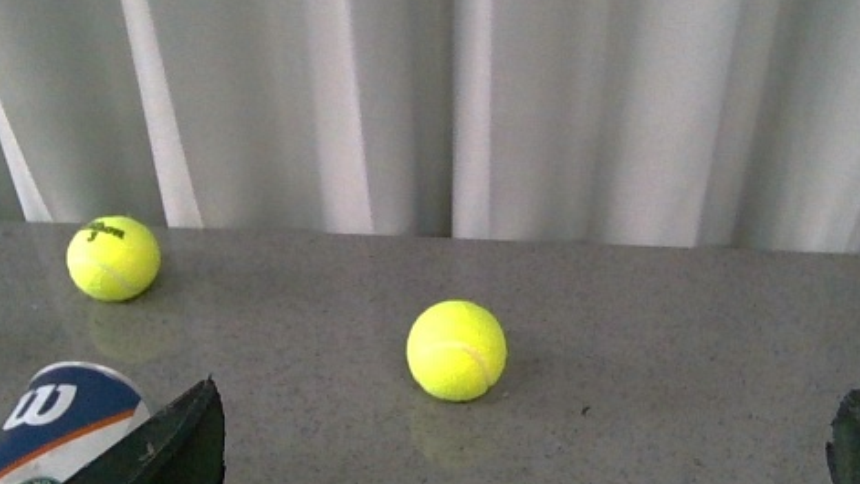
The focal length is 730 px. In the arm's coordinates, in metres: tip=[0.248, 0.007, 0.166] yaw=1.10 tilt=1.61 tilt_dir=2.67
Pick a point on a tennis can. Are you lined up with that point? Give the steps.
Tennis can: pixel (31, 455)
Going straight down, the gripper lands: below the image
Error right in the image ≈ -0.222 m
Error up in the image ≈ 0.187 m
Image right, in the arm's axes = (cos(yaw), sin(yaw)) = (cos(1.10), sin(1.10)) = (0.454, 0.891)
Image up, in the arm's axes = (-sin(yaw), cos(yaw)) = (-0.891, 0.454)
Move = error right * image right + error up * image up = -0.222 * (0.454, 0.891) + 0.187 * (-0.891, 0.454) = (-0.267, -0.113) m
New position = tip + move = (0.248, 0.007) + (-0.267, -0.113) = (-0.019, -0.106) m
Length of the move = sqrt((-0.267)^2 + (-0.113)^2) = 0.290 m
Lined up (within 0.02 m)? 0.290 >= 0.02, so no
